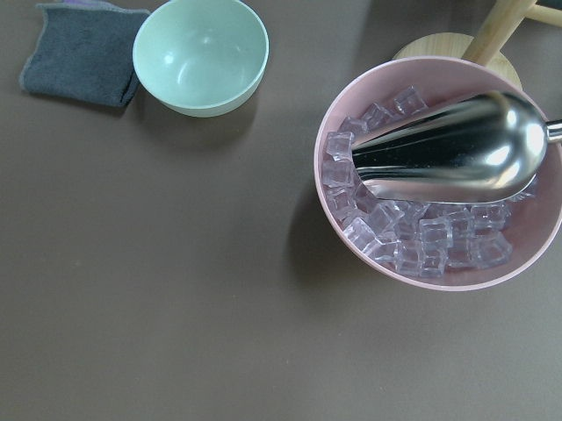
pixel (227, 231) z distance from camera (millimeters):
407
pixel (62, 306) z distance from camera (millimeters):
390
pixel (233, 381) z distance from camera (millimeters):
369
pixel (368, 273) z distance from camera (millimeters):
394
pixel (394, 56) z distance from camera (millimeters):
458
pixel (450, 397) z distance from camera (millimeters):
362
